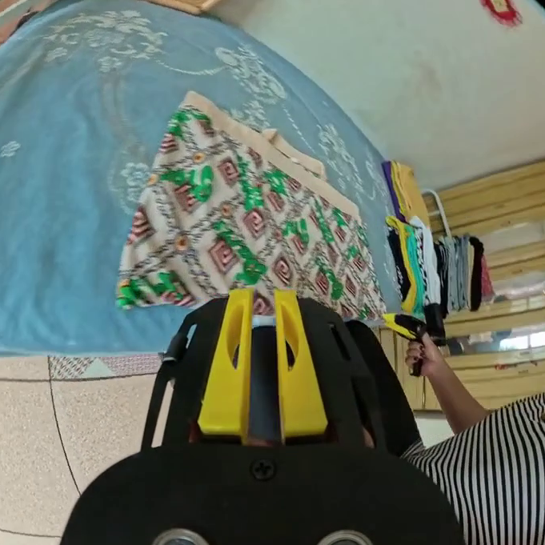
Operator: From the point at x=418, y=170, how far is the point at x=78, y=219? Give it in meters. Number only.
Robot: 2.316
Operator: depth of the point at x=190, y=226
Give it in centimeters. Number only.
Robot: 29.8
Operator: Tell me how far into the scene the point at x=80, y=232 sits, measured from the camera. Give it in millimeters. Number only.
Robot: 210
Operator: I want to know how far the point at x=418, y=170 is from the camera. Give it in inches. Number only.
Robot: 66.8
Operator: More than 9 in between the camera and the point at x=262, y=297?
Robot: yep
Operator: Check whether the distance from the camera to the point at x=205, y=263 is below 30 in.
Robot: yep
